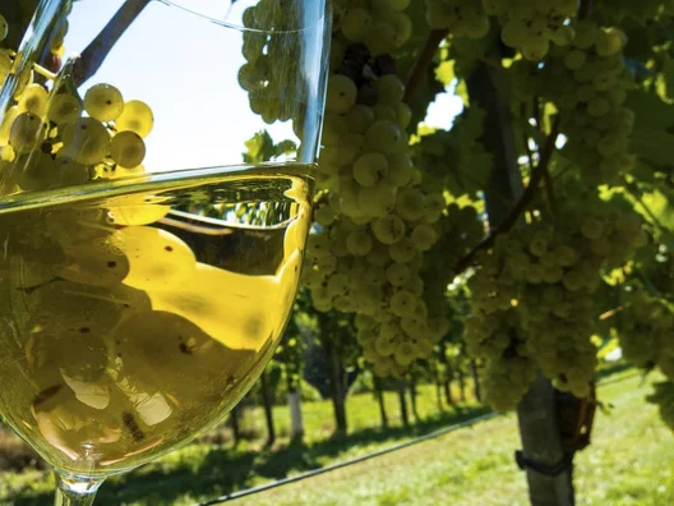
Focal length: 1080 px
Depth comparison of the green grape seen at (x=86, y=141) and the vine stem seen at (x=520, y=202): the farther is the vine stem.
The estimated distance from the vine stem seen at (x=520, y=202) to the point at (x=63, y=157) is 39.8 cm.
The grape bunch seen at (x=546, y=298) sits 70.8 cm from the camera.
The z-distance from the camera to the point at (x=344, y=28) is 54.2 cm.
The grape bunch seen at (x=546, y=298) lies at a distance from the green grape seen at (x=86, y=141) of about 40.2 cm.
The point at (x=41, y=309) is at a depth of 39.3 cm.
Looking through the camera, the point at (x=67, y=270) is about 39.2 cm away.
The distance from the camera to the point at (x=63, y=157) comes out to 39.4 cm.
